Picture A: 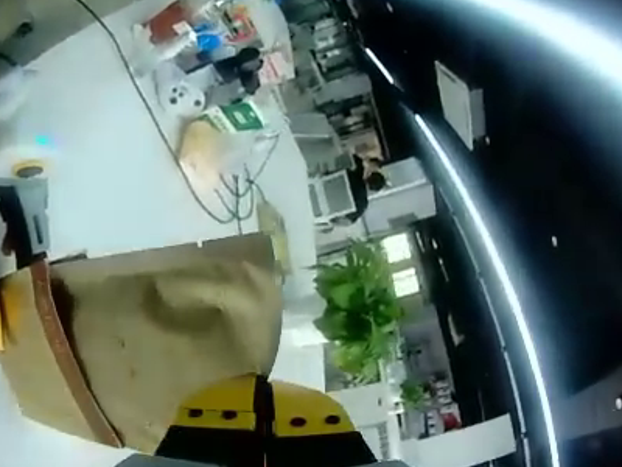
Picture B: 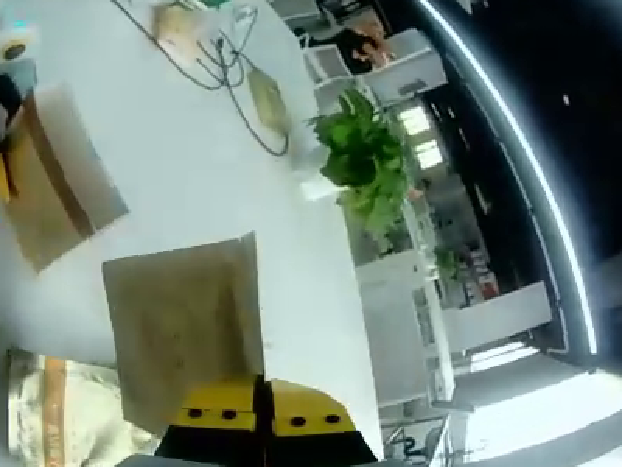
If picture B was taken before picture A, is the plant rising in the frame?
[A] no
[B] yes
A
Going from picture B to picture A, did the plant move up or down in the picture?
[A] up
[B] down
B
